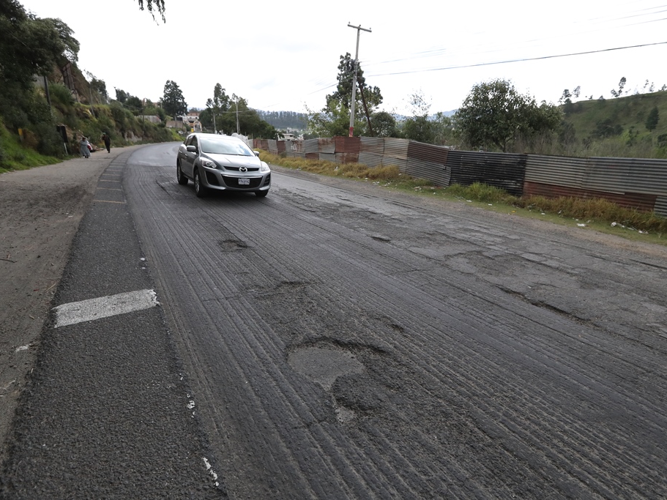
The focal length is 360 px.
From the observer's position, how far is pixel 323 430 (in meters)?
2.02

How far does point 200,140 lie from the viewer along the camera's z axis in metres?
10.0

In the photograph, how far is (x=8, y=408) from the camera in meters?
2.14

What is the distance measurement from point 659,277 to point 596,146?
827 centimetres

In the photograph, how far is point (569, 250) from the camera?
587 centimetres

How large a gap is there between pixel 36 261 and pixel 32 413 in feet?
10.8

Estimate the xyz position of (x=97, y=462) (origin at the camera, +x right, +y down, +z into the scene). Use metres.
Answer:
(-1.14, 1.02, 1.78)

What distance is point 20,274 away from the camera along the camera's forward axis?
419 centimetres

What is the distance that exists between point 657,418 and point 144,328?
143 inches

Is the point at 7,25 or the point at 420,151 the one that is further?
the point at 7,25

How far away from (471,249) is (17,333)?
544cm

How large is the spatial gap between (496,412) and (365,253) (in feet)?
10.6

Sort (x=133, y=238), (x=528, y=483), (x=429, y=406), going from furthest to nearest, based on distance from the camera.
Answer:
(x=133, y=238), (x=429, y=406), (x=528, y=483)

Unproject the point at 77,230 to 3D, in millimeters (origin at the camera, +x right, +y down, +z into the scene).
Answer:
(-4139, -322, 5999)

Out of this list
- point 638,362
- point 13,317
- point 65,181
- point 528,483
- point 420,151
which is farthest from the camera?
point 420,151

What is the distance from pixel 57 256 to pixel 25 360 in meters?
2.72

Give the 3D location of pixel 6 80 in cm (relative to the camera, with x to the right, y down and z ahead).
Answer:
(-1704, -888, 1943)

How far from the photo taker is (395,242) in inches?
231

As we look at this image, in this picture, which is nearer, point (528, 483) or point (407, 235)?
point (528, 483)

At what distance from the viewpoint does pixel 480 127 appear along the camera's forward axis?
23.3 meters

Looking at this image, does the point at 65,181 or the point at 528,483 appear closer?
the point at 528,483

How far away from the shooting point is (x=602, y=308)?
3644 mm

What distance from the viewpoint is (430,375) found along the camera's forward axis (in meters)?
2.49
